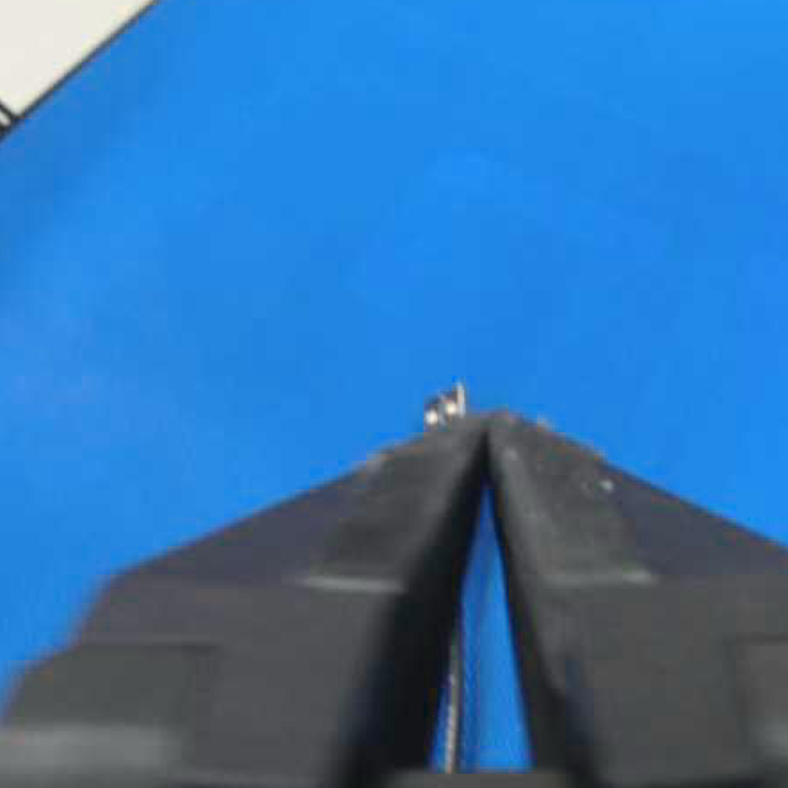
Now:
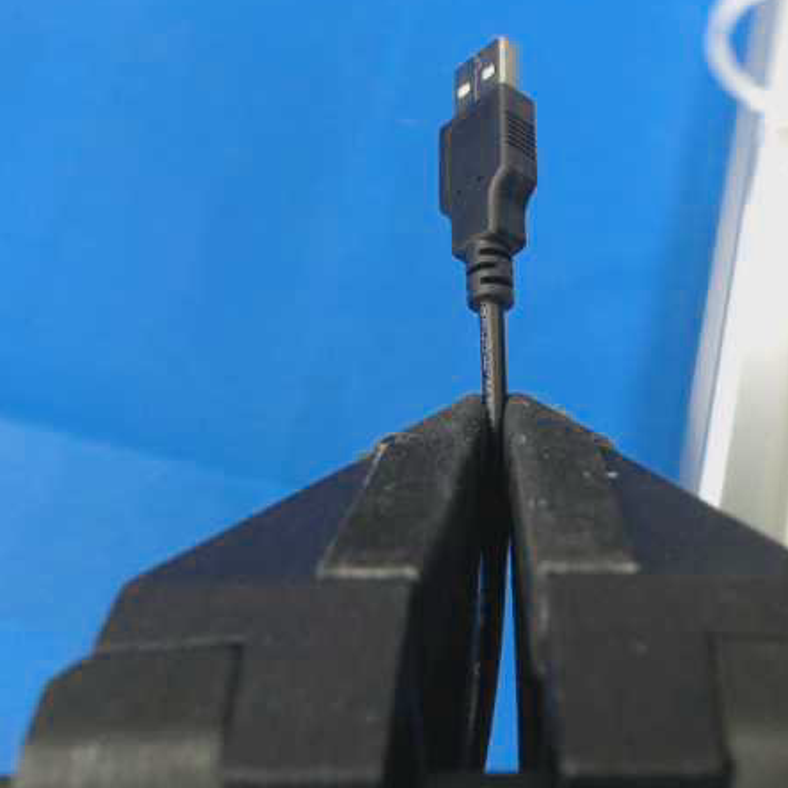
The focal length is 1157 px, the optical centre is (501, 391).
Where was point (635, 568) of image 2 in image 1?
on the gripper
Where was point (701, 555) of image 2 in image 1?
on the gripper
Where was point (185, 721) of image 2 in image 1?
on the gripper
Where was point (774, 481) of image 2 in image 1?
out of view
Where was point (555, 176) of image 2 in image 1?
out of view
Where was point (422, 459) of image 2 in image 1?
on the gripper
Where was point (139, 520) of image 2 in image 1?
out of view
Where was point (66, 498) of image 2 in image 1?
out of view
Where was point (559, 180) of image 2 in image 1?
out of view
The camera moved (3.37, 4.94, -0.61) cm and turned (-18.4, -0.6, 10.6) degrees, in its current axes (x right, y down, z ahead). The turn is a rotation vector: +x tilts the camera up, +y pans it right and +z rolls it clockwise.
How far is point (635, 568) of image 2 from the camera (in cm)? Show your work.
Same point in image 1: it moves with the camera, so can't triangulate
Depth ≈ 8.4 cm
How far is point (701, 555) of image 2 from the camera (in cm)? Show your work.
Same point in image 1: it moves with the camera, so can't triangulate
Depth ≈ 8.8 cm
